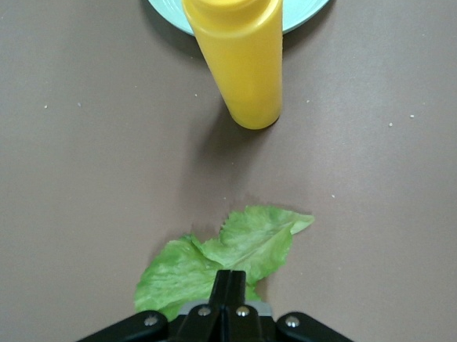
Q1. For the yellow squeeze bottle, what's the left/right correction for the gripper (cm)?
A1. Right 0.4 cm.

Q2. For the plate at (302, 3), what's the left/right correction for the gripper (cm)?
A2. Right 5.8 cm.

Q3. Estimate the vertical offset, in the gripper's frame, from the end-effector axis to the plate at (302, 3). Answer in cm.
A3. Up 20.8 cm.

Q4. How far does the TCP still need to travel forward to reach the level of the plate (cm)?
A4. 14.0 cm.

